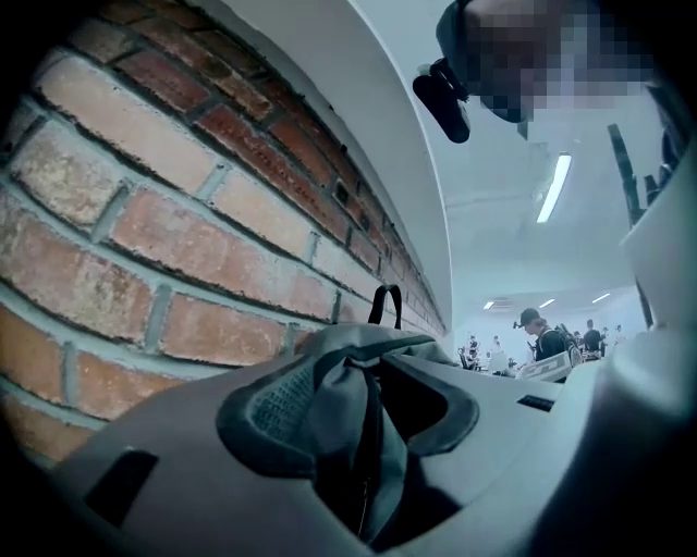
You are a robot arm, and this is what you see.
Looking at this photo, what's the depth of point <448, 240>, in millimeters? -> about 387mm
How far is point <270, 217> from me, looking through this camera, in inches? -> about 5.8in
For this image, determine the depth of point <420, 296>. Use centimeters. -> about 73.8cm
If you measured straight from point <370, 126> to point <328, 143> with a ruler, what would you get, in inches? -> about 3.0in
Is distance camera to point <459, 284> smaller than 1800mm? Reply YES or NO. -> NO
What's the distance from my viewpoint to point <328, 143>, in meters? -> about 0.222m
